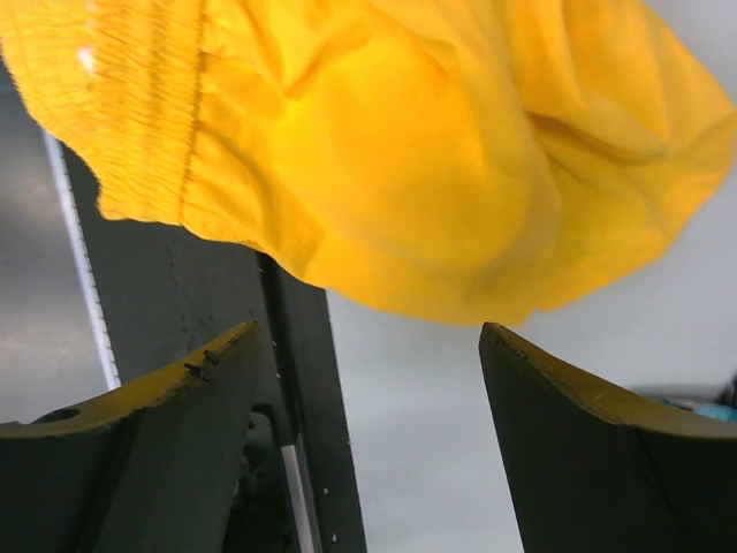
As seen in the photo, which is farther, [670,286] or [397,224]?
[670,286]

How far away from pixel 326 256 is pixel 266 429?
145 mm

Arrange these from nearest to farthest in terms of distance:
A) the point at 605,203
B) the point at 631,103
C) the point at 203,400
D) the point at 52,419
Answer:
the point at 52,419, the point at 203,400, the point at 631,103, the point at 605,203

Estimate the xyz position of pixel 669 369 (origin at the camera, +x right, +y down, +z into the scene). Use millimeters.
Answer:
(202, 61, 304)

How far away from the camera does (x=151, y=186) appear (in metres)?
0.246

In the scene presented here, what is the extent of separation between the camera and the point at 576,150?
9.18 inches

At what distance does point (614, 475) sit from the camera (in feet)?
0.219

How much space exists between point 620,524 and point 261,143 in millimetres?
235

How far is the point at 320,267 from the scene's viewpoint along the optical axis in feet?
0.881

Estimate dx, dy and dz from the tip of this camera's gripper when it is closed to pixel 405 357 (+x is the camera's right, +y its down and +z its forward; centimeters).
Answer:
(2.4, 3.8, 16.5)

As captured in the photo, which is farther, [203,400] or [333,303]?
[333,303]

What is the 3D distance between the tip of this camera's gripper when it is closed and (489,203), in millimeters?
117

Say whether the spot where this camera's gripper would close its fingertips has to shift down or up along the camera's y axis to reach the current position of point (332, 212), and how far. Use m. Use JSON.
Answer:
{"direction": "up", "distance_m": 0.054}

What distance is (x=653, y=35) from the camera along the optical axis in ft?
0.717

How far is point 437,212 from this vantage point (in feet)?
0.786

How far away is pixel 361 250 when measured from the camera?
259 millimetres

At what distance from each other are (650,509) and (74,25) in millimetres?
284

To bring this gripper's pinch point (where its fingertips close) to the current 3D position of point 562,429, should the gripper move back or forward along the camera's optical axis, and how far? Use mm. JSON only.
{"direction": "back", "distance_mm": 64}

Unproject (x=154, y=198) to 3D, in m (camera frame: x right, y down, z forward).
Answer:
(-0.122, -0.045, 0.249)

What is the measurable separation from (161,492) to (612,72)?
25.1cm

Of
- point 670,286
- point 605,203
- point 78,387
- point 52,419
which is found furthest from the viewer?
point 78,387

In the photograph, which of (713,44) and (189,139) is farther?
(713,44)

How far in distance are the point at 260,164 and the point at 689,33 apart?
264mm

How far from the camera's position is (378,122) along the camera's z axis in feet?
0.764

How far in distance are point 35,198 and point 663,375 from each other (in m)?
0.444

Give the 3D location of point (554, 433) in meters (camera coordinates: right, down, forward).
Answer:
(0.036, 0.031, 0.089)

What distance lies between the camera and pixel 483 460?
327 mm
